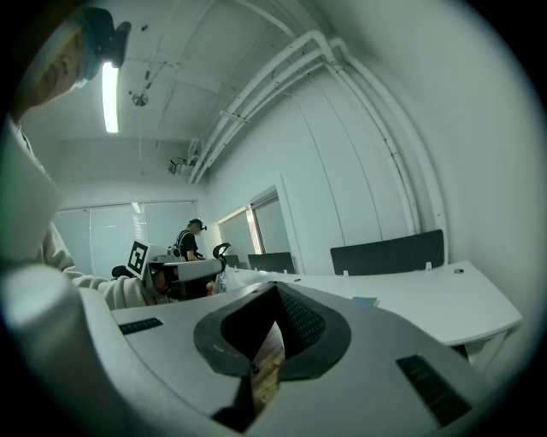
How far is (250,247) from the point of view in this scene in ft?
6.955

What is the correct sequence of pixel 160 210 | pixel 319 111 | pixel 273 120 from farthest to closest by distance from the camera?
pixel 160 210
pixel 273 120
pixel 319 111

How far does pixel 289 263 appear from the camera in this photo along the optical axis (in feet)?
4.315

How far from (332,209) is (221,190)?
6.916 ft

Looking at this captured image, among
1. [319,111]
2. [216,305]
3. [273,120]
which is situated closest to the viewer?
[216,305]

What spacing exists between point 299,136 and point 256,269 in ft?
5.649

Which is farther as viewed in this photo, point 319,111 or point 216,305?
point 319,111

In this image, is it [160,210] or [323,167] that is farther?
[160,210]

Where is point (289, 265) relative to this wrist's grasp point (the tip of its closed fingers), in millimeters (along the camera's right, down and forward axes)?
(147, 435, 1208)

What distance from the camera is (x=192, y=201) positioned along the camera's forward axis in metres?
2.666

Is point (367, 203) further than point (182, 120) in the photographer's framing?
No

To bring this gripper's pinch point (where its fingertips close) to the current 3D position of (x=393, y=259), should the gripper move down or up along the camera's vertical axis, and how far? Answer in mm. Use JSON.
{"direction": "down", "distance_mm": 219}

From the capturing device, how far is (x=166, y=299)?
16.0cm

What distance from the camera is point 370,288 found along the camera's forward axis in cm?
65.5

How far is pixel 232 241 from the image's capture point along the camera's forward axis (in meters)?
2.526

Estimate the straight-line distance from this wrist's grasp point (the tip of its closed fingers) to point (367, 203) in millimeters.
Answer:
1065

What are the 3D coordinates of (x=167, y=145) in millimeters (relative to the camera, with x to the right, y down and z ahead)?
(-2603, -1782, 2268)

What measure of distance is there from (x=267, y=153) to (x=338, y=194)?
1.023m

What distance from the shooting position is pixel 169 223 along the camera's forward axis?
2.262 metres

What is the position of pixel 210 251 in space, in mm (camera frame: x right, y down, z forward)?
(-1484, 716, 2693)

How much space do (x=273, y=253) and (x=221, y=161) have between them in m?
2.088

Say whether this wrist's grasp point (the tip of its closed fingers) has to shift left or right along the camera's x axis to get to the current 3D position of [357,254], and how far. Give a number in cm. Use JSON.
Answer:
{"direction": "right", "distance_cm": 61.1}

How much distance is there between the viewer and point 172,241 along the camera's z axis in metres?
2.226

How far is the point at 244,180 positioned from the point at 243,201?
32.7 cm

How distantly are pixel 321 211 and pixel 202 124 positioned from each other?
273.0 cm

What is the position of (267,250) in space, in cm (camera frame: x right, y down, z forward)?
(-13.7, 46.9, 192.5)

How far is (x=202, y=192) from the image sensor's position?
2.844m
